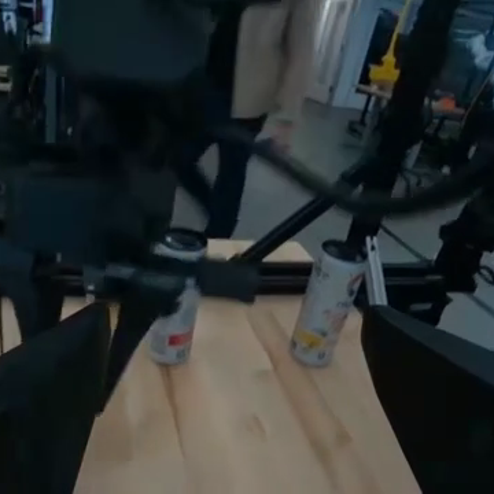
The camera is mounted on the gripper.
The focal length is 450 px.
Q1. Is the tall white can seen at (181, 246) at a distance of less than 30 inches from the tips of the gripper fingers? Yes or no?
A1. Yes

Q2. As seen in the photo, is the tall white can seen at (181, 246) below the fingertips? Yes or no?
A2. No

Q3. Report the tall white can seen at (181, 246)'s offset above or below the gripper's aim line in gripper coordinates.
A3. Down by 3.9 inches

